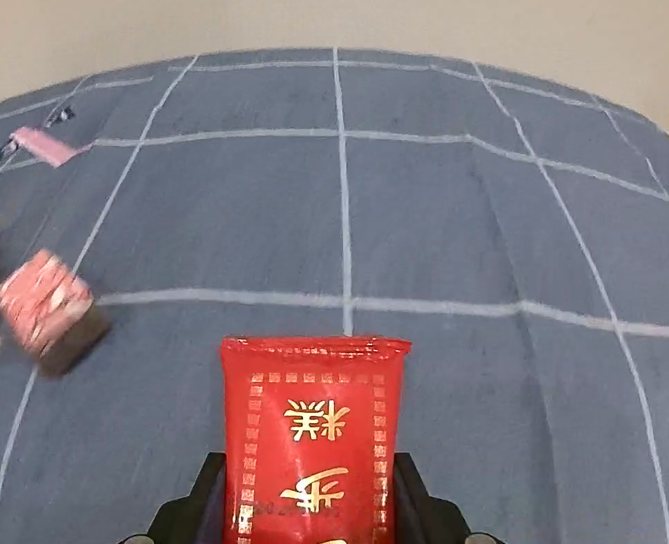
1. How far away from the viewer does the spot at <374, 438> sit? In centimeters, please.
10.7
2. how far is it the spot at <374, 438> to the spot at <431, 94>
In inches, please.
10.4
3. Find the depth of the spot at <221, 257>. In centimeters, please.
17.6
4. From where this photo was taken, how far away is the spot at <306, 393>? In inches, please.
4.6
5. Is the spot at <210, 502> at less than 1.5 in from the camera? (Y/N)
N
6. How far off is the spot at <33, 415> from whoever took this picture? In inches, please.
4.9
